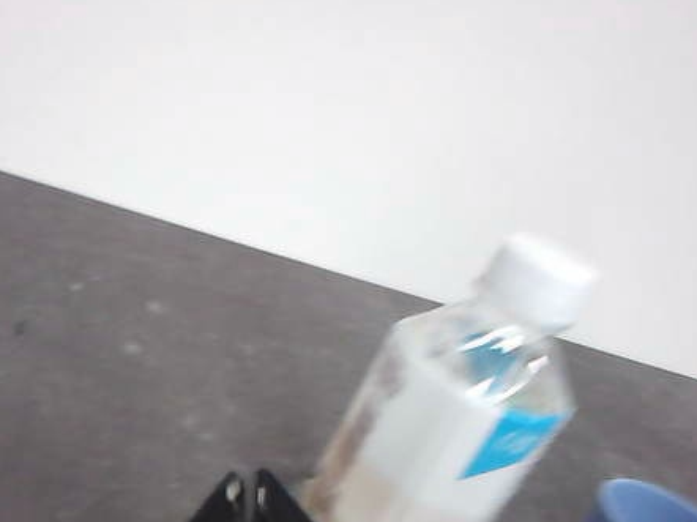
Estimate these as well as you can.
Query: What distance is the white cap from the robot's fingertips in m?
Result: 0.13 m.
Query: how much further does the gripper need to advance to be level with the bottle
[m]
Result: 0.09 m.
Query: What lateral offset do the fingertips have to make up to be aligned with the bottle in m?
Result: Right by 0.06 m.
